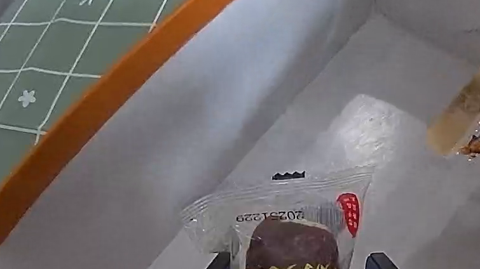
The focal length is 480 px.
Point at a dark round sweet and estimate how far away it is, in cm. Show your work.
Location: (292, 259)
Edge pixels: (245, 263), (338, 263)
Span in pixels = 338 − 245 = 93 px
Real span ≈ 2.5 cm
Distance = focal length × real span ÷ span in pixels = 480 × 2.5 ÷ 93 = 12.9 cm
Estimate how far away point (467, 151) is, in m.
0.177
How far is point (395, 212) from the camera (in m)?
0.234
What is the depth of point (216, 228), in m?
0.138
